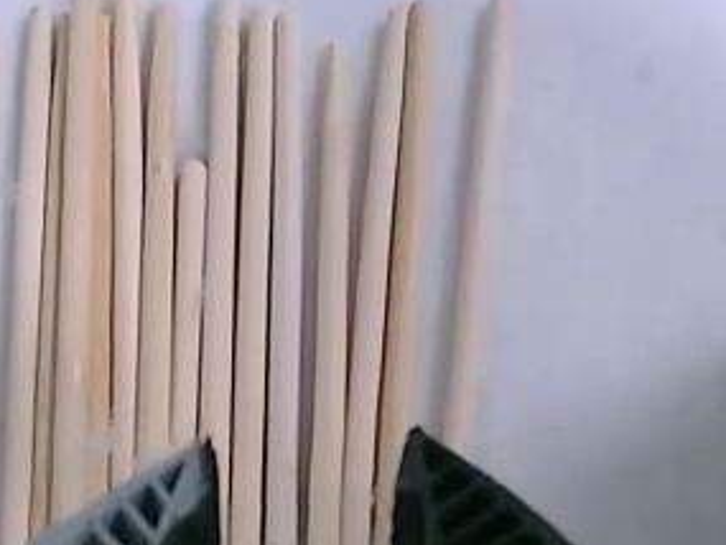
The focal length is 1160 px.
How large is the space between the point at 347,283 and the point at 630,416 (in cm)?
5.8

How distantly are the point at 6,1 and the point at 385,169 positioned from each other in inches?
3.22

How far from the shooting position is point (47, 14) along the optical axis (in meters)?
0.223

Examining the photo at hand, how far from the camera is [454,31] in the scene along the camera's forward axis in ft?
0.769

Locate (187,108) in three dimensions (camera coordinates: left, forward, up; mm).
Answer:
(34, 223, 32)

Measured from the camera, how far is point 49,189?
0.215 m

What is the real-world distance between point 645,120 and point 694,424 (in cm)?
6.0

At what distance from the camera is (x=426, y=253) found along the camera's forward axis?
22.3 centimetres

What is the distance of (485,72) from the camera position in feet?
0.764

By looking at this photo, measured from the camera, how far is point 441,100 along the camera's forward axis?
0.230 m

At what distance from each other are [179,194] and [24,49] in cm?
4.2

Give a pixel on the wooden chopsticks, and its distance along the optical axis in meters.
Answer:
(207, 286), 0.215 meters

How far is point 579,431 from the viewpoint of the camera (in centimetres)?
22.1

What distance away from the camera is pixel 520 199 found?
228 millimetres

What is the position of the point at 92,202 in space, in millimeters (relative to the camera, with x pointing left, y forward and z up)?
(51, 214, 13)
